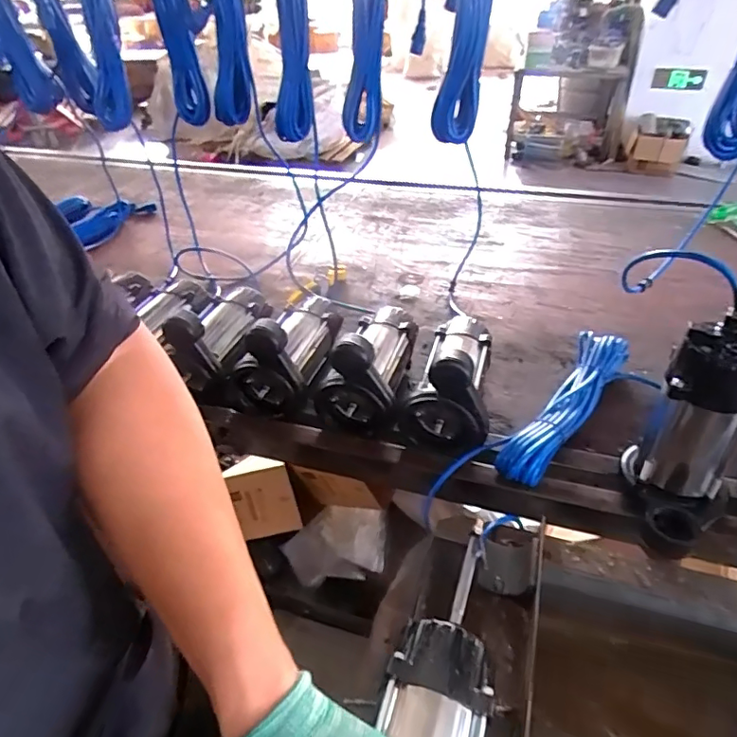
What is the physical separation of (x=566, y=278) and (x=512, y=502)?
0.605m

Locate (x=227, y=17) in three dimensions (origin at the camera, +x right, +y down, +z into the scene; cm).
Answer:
(-22.2, -55.4, 83.4)

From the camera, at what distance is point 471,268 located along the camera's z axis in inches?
45.47

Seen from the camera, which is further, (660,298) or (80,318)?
(660,298)

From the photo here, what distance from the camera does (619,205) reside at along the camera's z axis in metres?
1.415

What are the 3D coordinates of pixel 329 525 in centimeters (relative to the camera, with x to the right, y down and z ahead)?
(-10.8, 42.9, 144.5)

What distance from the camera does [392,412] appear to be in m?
0.771

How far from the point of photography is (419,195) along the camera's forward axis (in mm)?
1516

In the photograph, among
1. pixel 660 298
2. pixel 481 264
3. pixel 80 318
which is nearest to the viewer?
pixel 80 318

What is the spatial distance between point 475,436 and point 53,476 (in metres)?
0.521

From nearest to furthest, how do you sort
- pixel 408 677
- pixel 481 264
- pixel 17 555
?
pixel 17 555 < pixel 408 677 < pixel 481 264

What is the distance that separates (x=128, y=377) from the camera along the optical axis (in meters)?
0.329

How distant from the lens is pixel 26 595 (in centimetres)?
24.3

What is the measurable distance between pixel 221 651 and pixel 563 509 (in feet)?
1.679

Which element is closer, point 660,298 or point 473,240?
point 660,298

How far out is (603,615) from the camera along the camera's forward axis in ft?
2.003

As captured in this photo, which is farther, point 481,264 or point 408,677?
point 481,264

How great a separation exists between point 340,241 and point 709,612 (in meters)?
0.997

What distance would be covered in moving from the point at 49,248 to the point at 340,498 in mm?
1084

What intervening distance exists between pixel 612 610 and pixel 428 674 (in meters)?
0.291

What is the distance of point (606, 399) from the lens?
0.834m

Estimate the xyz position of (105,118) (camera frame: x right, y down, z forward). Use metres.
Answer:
(-0.515, -0.489, 1.036)

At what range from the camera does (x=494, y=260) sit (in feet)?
3.897
